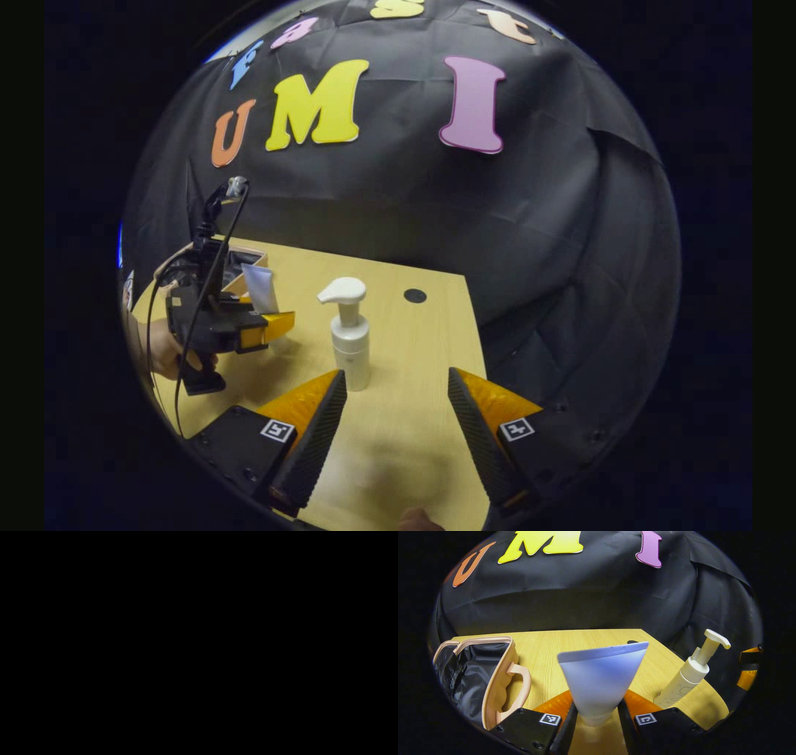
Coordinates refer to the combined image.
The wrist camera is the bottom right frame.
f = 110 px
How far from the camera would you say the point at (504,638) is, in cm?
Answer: 20.9 cm
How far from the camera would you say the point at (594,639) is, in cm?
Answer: 39.9 cm
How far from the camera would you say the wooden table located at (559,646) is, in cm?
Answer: 33.5 cm
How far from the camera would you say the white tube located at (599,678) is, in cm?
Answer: 6.8 cm
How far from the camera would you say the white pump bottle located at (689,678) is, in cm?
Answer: 10.8 cm
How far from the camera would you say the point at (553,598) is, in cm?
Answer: 35.4 cm
